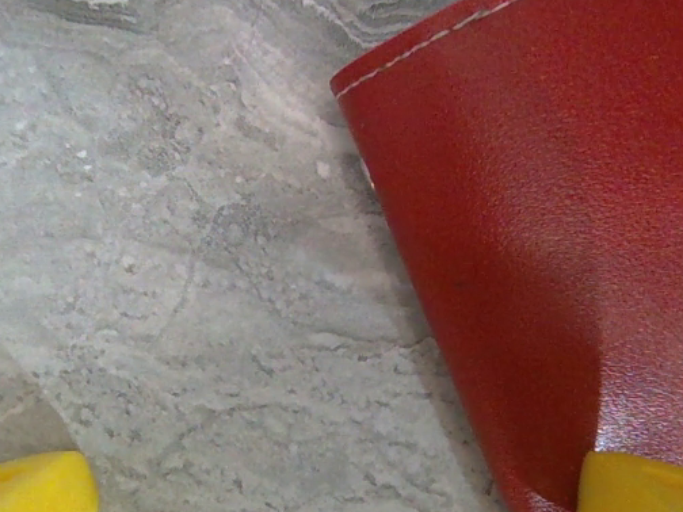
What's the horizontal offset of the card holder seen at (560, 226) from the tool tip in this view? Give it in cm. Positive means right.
+3.5

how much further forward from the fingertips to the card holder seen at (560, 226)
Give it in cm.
0.8

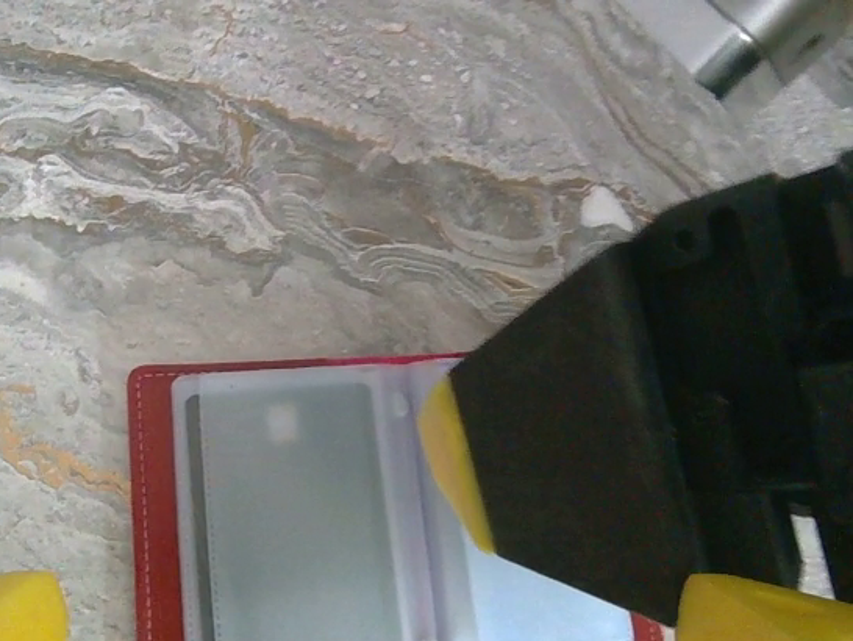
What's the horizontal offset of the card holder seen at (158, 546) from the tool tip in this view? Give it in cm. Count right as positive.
-5.9

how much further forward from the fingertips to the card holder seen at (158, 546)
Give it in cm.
6.4

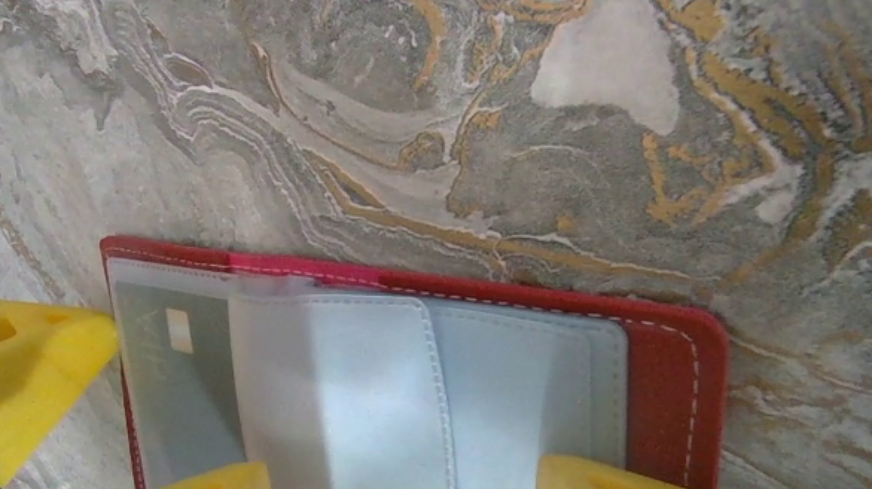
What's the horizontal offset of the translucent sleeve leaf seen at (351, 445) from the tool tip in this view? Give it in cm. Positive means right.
-1.1

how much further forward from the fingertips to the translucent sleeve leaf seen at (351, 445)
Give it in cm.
2.5

